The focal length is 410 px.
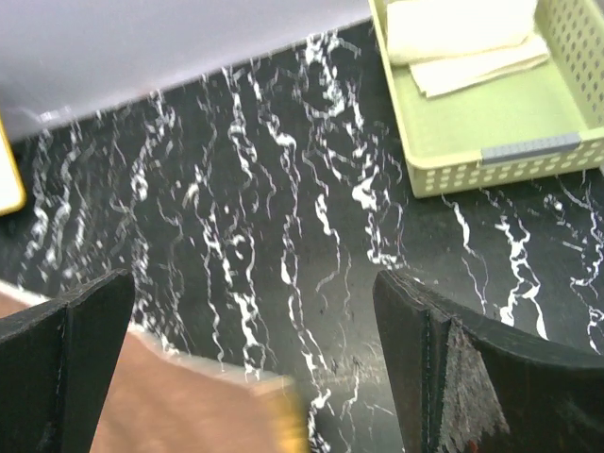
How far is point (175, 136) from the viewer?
59.9cm

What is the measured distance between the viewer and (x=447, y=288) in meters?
0.42

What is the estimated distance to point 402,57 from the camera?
525 millimetres

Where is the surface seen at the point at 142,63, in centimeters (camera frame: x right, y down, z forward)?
(-25.3, -25.8, 63.3)

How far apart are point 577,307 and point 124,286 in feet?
1.33

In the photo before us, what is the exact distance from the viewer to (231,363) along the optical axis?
1.423 ft

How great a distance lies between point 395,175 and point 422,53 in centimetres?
16.1

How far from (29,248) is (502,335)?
65.4cm

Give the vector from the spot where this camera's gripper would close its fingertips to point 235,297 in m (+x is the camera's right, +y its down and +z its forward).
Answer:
(-0.059, 0.063, 0.317)

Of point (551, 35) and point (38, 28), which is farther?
point (38, 28)

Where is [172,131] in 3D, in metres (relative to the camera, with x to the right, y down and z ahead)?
(-0.196, -0.143, 0.605)

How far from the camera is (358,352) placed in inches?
16.20

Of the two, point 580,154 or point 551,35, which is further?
point 551,35

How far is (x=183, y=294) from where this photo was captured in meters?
0.48

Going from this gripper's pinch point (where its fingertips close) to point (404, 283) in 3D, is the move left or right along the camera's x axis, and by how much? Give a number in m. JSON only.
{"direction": "right", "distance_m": 0.049}

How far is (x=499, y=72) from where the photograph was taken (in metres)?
0.51

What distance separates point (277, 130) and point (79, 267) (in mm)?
327

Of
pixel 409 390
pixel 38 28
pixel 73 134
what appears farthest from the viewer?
pixel 73 134

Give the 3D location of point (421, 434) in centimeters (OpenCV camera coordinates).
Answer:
(3.1, 5.4, 10.7)

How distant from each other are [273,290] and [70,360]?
366 millimetres

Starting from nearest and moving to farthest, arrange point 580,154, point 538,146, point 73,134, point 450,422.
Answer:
point 450,422, point 538,146, point 580,154, point 73,134

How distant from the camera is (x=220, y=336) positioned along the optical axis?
449 millimetres

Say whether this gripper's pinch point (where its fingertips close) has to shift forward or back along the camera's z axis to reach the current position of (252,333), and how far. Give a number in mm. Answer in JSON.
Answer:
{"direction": "forward", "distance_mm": 295}

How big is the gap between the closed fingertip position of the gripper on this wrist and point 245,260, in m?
0.34

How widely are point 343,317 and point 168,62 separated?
1.595ft

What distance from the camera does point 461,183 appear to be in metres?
0.44

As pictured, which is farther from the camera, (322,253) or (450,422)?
(322,253)
